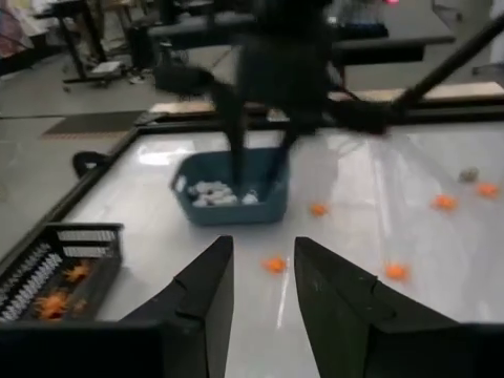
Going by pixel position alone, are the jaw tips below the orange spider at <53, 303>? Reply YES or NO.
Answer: NO.
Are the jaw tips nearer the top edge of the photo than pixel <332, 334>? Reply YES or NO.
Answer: YES.
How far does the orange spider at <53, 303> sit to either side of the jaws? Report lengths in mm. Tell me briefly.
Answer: Best guess: 207 mm to the left.
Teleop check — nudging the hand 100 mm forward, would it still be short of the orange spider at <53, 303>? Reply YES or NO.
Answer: YES.
